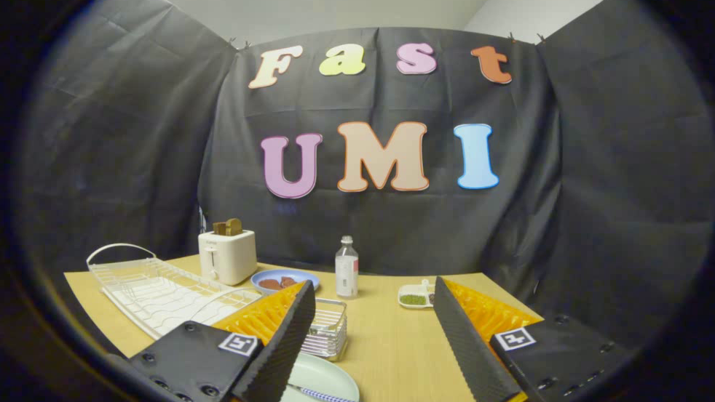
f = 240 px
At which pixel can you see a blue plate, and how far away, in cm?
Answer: (284, 280), 67.7 centimetres
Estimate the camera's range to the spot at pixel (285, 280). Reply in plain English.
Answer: The camera sees the spot at pixel (285, 280) at a depth of 67.7 centimetres.
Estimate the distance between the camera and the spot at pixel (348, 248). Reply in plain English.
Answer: The depth of the spot at pixel (348, 248) is 60.9 centimetres.
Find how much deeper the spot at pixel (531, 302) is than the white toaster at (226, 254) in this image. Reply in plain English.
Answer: The difference in camera distance, the spot at pixel (531, 302) minus the white toaster at (226, 254), is 14.3 centimetres.
